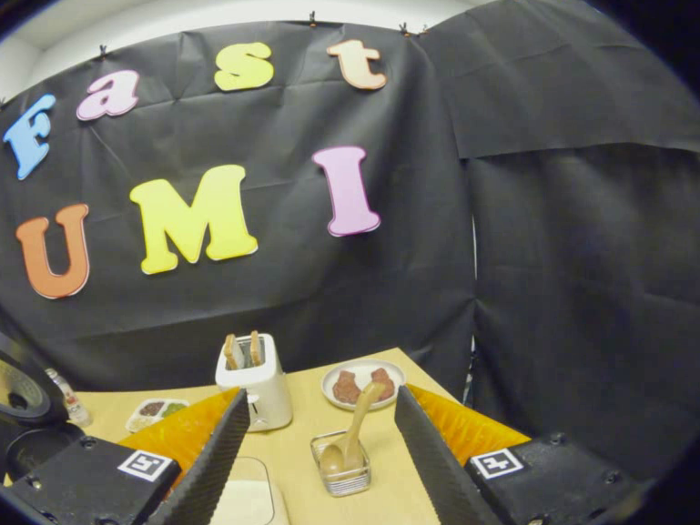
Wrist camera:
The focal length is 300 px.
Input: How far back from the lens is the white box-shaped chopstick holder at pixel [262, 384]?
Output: 19.0 inches
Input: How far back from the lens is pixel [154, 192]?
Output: 27.6 inches
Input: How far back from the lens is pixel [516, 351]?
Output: 33.6 inches
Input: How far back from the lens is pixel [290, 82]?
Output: 31.7 inches
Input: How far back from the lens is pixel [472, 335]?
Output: 41.5 inches
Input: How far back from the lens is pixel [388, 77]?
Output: 35.2 inches
